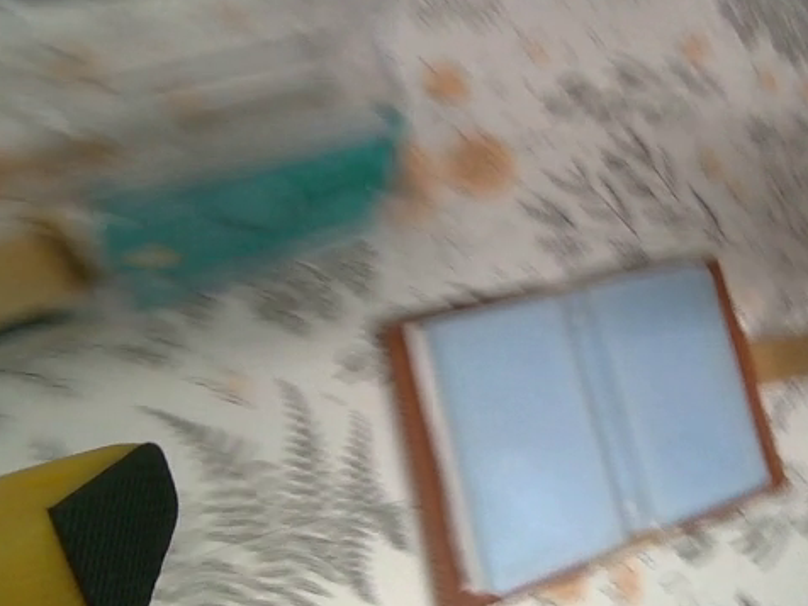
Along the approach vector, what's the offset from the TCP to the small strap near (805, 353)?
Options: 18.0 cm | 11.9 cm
18.0 cm
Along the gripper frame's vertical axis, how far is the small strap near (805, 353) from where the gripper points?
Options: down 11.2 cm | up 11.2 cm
down 11.2 cm
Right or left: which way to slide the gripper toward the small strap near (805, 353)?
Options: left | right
right
